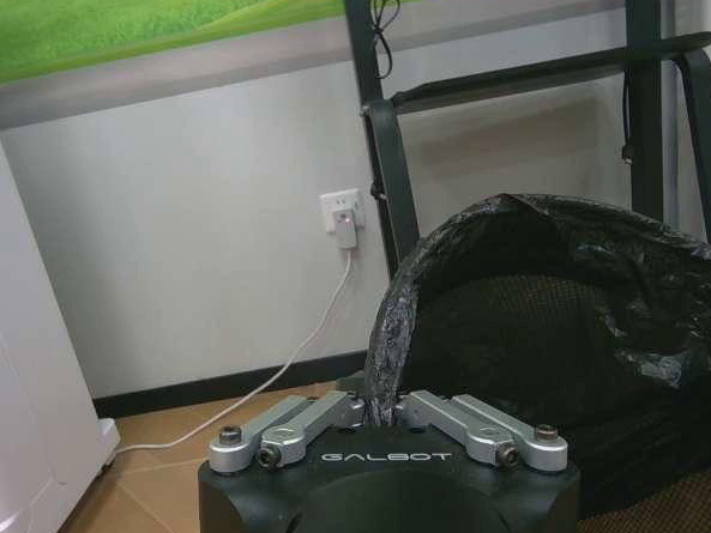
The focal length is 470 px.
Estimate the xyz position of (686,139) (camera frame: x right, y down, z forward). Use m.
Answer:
(0.661, -0.254, 0.952)

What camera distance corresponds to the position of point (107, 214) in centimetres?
101.2

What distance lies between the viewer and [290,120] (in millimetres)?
985

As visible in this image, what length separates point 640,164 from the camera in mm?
931

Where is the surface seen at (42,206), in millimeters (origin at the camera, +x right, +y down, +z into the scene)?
(-675, -129, 1000)

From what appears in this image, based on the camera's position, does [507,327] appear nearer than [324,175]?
Yes

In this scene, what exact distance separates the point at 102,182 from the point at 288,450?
1.030 meters

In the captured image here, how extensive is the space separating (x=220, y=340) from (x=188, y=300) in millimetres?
119

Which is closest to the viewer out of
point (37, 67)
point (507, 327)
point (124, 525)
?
point (507, 327)

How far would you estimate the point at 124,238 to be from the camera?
3.364 ft

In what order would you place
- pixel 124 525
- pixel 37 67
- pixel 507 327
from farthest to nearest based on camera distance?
pixel 37 67 → pixel 124 525 → pixel 507 327

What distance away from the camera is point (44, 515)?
2.164 ft

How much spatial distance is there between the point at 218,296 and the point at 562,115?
84.7 centimetres

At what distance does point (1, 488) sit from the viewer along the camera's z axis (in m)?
0.595

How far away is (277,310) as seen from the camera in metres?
1.081

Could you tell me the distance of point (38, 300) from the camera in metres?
0.747

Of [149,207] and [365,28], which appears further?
[149,207]

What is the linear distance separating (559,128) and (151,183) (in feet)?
2.881

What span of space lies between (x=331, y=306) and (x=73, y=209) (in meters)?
0.599

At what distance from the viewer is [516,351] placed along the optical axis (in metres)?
0.269

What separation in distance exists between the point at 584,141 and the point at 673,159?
7.31 inches

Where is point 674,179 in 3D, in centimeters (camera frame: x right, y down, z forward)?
(68.1, -18.7, 101.6)

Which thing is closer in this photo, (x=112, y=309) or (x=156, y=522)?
(x=156, y=522)
